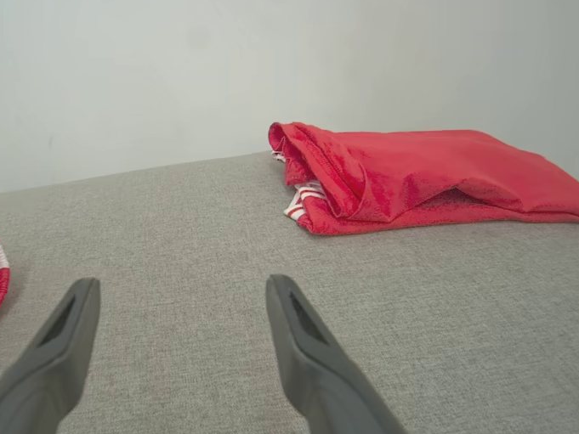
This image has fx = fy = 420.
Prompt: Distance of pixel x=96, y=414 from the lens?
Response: Approx. 16.8 cm

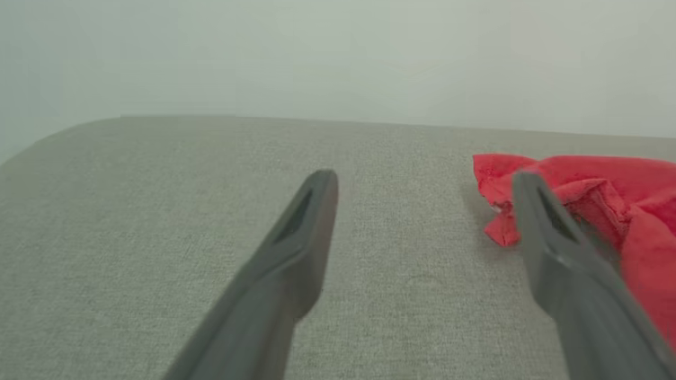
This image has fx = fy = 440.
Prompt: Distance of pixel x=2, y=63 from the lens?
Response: Approx. 65.7 cm

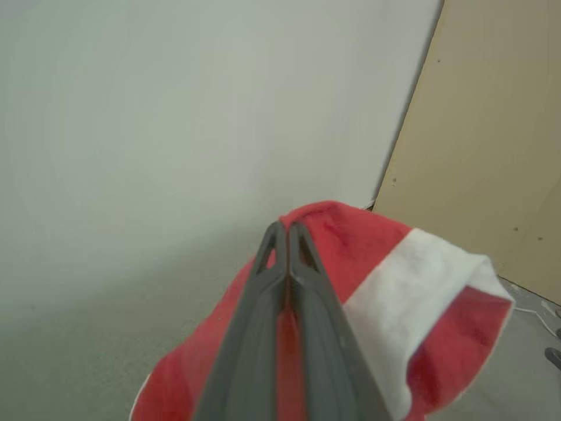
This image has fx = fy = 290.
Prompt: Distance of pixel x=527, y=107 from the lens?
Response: Approx. 73.6 cm

